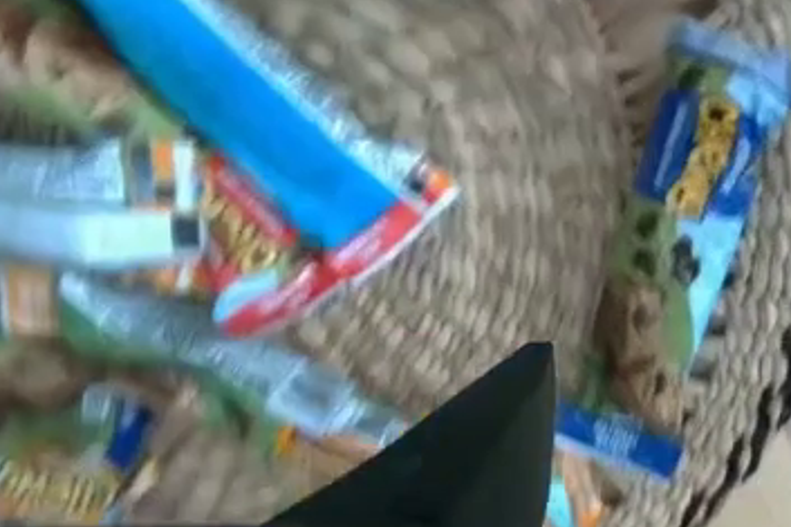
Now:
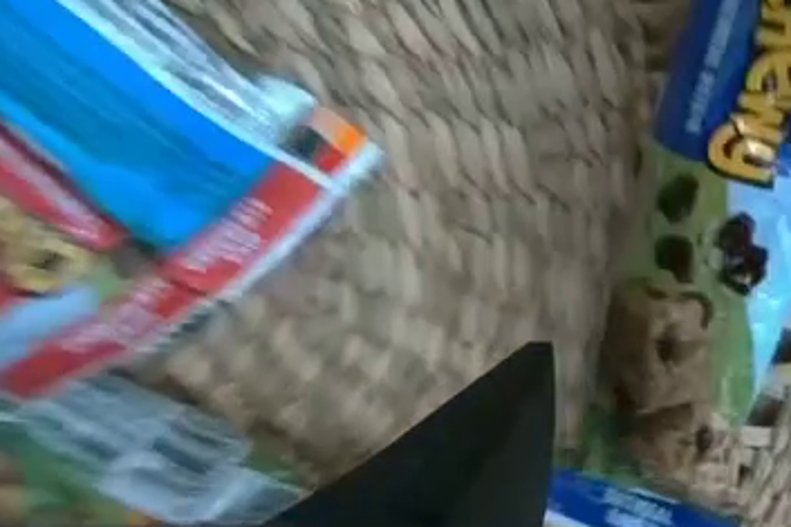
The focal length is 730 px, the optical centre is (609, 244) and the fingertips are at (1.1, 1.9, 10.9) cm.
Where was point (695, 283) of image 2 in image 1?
[657, 279]
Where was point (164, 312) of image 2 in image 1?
[317, 290]
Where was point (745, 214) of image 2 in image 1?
[687, 235]
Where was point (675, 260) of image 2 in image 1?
[645, 264]
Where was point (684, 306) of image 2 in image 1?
[650, 293]
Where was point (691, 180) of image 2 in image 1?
[655, 215]
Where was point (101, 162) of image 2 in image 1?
[295, 193]
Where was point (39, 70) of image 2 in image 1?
[264, 136]
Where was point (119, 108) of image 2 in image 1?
[308, 161]
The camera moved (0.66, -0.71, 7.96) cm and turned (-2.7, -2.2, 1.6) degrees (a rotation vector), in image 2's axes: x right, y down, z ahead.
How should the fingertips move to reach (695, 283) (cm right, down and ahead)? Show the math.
In image 1: (657, 279)
Lens distortion: small
Without the rotation = (657, 279) rotated by (2.7, 2.2, -1.6) degrees = (686, 243)
Disparity in y = 243 - 283 = -40 px
Pixels from centre = 243 - 244 = -1 px
Depth = (focal length × move down - pixels from centre × move ahead) / disparity = (730 × (-0.71) - (-1) × 7.96) / (-40) = (-518.3 - (-7.96)) / (-40) = -510.34 / (-40) = 12.8 cm
Right of the camera = (x - centre x) × depth / focal length = (695 - 609) × 12.8 / 730 = 1.5 cm
Down from the camera = (y - centre y) × depth / focal length = (283 - 244) × 12.8 / 730 = 0.7 cm
From the fingertips = (right, down, depth) - fingertips = (1.5, 0.7, 12.8) - (1.1, 1.9, 10.9) = (0.4, -1.2, 1.9) cm
Would closing now pinch that exact spot? no
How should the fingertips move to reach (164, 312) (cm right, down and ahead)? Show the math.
In image 1: (317, 290)
Lens distortion: small
Without the rotation = (317, 290) rotated by (2.7, 2.2, -1.6) degrees = (350, 263)
Disparity in x = 350 - 164 = 186 px
Pixels from centre = 350 - 609 = -259 px
Depth = (focal length × move right - pixels from centre × move ahead) / disparity = (730 × 0.66 - (-259) × 7.96) / 186 = (481.8 - (-2061.64)) / 186 = 2543.44 / 186 = 13.7 cm
Right of the camera = (x - centre x) × depth / focal length = (164 - 609) × 13.7 / 730 = -8.4 cm
Down from the camera = (y - centre y) × depth / focal length = (312 - 244) × 13.7 / 730 = 1.3 cm
From the fingertips = (right, down, depth) - fingertips = (-8.4, 1.3, 13.7) - (1.1, 1.9, 10.9) = (-9.5, -0.6, 2.8) cm
Would closing now pinch that exact spot? no
